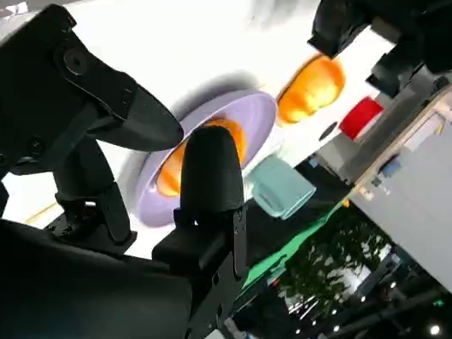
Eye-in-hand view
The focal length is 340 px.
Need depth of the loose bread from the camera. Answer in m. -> 0.393 meters
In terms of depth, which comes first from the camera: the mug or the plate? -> The plate
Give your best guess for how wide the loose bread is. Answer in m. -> 0.053 meters
